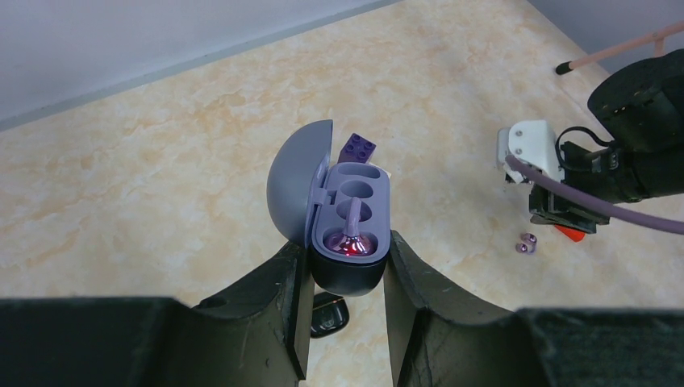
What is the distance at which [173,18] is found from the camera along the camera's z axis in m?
0.473

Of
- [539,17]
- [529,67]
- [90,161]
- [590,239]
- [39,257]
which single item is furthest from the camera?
[539,17]

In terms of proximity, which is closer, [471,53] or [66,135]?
[66,135]

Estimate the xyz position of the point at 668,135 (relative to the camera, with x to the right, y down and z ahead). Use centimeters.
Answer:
(24.8, -4.5, 26.7)

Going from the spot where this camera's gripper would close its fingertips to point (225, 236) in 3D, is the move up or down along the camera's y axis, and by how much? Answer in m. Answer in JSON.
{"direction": "down", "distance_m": 0.032}

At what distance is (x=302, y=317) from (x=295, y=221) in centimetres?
3.2

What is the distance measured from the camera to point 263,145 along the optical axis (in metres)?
0.478

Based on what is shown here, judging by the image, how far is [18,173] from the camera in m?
0.411

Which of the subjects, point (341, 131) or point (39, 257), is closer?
point (39, 257)

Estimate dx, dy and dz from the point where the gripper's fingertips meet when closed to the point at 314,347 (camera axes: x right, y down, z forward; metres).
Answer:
(-0.036, 0.147, 0.228)

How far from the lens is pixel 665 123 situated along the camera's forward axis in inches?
10.34

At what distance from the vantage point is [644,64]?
0.894ft

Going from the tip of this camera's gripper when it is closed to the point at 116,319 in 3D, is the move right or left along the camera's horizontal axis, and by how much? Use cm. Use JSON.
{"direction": "left", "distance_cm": 2.2}

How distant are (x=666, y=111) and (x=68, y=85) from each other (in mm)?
653

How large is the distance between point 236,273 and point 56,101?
1.157 feet

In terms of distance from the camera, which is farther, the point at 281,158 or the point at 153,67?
the point at 153,67

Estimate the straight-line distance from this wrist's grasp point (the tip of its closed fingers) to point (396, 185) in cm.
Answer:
33.9

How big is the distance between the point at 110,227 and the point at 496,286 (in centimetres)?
47.1

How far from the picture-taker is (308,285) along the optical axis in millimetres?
125

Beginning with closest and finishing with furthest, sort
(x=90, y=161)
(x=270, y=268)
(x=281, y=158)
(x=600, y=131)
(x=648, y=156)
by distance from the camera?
(x=270, y=268), (x=281, y=158), (x=648, y=156), (x=90, y=161), (x=600, y=131)

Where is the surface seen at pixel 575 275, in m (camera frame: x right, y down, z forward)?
(0.304, 0.109, 0.460)

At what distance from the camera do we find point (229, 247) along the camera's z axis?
41.1 cm

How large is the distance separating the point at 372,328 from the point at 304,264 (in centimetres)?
31.3

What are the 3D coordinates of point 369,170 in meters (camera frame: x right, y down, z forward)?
(0.009, -0.010, 0.146)

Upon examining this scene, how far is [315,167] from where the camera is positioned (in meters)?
0.119

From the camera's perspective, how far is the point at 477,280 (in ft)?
1.434

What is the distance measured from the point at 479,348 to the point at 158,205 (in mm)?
446
